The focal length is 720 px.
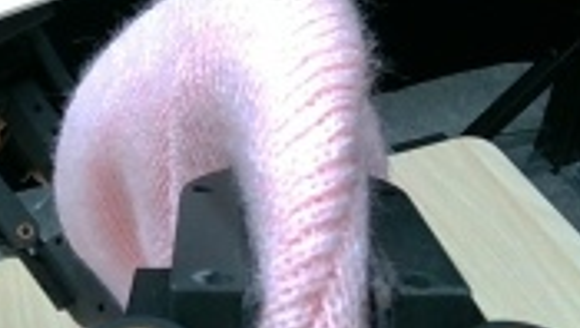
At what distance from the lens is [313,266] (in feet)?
0.264

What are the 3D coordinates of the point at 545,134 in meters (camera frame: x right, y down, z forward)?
(0.544, -0.063, 1.618)

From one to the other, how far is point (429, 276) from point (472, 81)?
1713mm

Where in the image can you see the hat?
(260,140)

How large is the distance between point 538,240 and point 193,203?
504 millimetres

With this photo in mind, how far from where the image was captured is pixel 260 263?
0.083 m

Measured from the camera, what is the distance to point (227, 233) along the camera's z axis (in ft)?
0.290

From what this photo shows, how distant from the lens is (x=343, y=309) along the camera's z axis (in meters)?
0.079

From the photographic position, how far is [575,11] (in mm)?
1461

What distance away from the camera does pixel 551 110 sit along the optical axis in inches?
61.87

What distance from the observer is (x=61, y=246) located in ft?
0.757

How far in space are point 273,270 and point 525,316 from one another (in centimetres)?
46.0

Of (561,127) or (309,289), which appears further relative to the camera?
(561,127)

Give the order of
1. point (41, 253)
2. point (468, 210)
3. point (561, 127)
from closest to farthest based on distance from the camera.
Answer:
point (41, 253) < point (468, 210) < point (561, 127)

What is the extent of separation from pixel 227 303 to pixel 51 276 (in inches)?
6.89

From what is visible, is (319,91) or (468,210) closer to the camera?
(319,91)

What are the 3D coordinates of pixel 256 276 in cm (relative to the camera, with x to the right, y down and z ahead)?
(-0.4, 1.3, 8.2)

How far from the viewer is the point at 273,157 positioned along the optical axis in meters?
0.087
